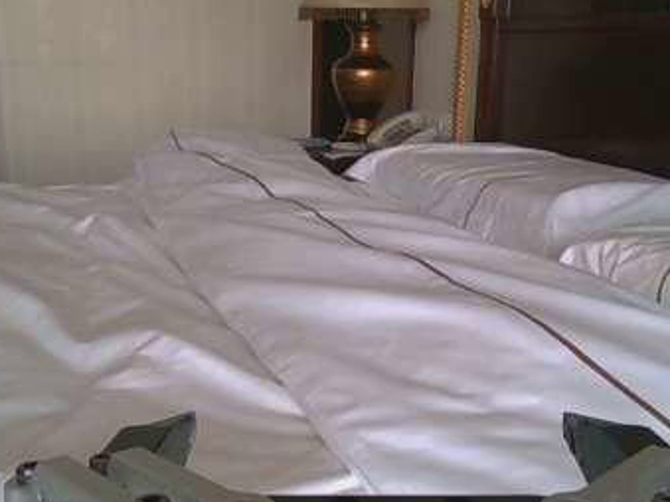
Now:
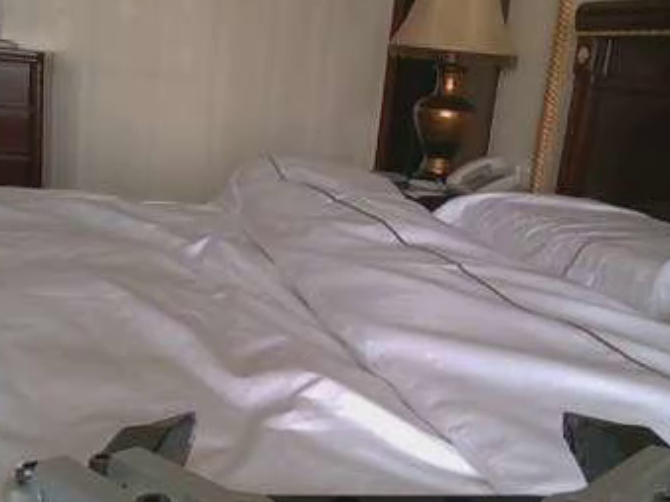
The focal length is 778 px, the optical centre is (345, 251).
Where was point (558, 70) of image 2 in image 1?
[467, 18]
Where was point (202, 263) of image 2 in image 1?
[87, 240]
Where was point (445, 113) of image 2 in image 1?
[362, 72]
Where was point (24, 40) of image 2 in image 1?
out of view
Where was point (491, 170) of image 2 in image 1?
[409, 126]
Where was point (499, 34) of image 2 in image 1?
out of view
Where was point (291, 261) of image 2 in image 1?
[167, 228]
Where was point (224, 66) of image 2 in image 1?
[147, 47]
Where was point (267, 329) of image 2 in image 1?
[130, 295]
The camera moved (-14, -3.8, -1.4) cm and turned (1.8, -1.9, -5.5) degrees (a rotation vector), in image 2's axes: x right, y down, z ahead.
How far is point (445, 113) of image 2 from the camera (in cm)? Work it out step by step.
Match in image 1: (362, 72)
Lens distortion: small
Corrected for the turn = (362, 72) rotated by (-1.8, 1.9, 5.5) degrees = (403, 101)
Shift in x = 403 − 445 = -42 px
Pixels from centre = 403 − 345 = 58 px
Depth = (focal length × move right − pixels from centre × move ahead) ÷ shift = (778 × (-14) − 58 × (-1.4)) ÷ (-42) = (-10892 − (-81.2)) ÷ (-42) = -10810.8 ÷ (-42) = 257.4 cm
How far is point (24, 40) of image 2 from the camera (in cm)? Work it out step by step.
Match in image 1: out of view, so can't triangulate
Estimated depth ≈ 334.2 cm
